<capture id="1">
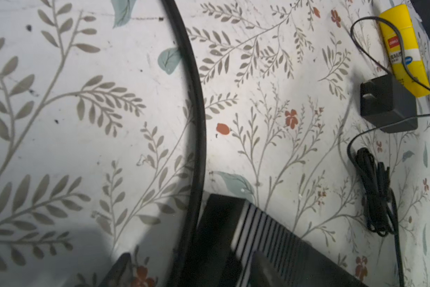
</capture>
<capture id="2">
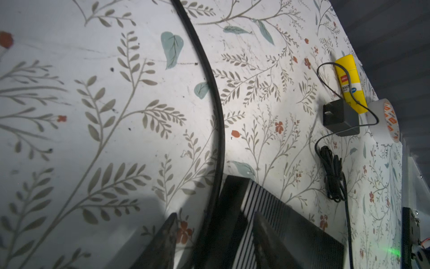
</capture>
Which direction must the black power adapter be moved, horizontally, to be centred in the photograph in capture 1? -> left
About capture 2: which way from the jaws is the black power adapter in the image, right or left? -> right
